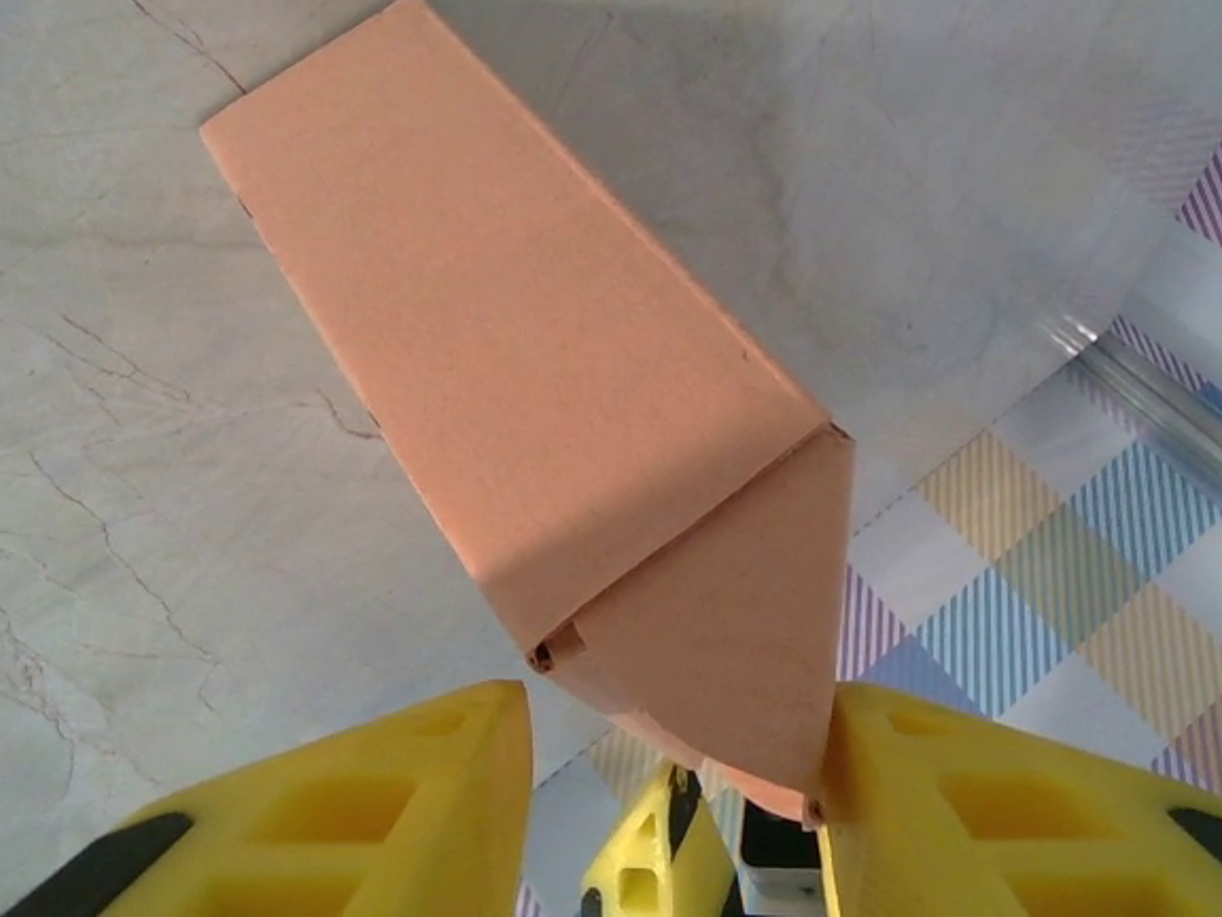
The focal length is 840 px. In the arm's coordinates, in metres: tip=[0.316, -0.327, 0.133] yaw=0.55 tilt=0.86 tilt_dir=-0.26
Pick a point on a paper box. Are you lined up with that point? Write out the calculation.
Paper box: at (624, 470)
Where the gripper would land, going straight down: (248, 172)
Offset right in the picture ≈ 0.010 m
Offset up in the picture ≈ 0.018 m (measured in the arm's xy plane; from this camera angle, the point appears below the landing spot)
Picture right, in the arm's axes = (cos(yaw), sin(yaw)) = (cos(0.55), sin(0.55)) = (0.853, 0.523)
Picture up, in the arm's axes = (-sin(yaw), cos(yaw)) = (-0.523, 0.853)
Move = offset right · picture right + offset up · picture up = 0.010 · (0.853, 0.523) + 0.018 · (-0.523, 0.853) = (-0.001, 0.021) m
Target = tip + move = (0.316, -0.327) + (-0.001, 0.021) = (0.315, -0.306) m
Distance to move = √((-0.001)² + 0.021²) = 0.021 m
Lined up (within 0.02 m)? 0.021 ≥ 0.02, so no
